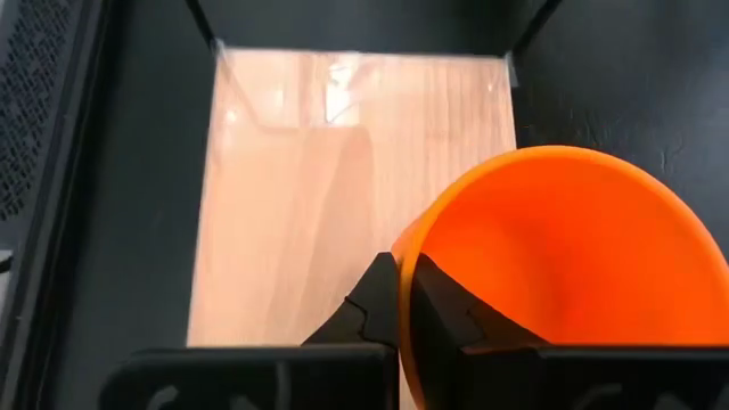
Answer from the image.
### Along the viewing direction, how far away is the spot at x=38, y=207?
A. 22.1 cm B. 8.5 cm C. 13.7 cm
A. 22.1 cm

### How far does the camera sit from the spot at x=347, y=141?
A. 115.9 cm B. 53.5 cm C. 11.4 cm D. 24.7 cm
D. 24.7 cm

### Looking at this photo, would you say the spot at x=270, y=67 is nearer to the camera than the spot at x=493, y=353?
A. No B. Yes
A. No

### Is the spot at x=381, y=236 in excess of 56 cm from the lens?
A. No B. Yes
A. No

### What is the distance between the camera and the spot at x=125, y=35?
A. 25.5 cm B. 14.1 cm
A. 25.5 cm

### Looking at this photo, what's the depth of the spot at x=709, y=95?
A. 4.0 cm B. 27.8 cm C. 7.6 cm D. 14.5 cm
B. 27.8 cm

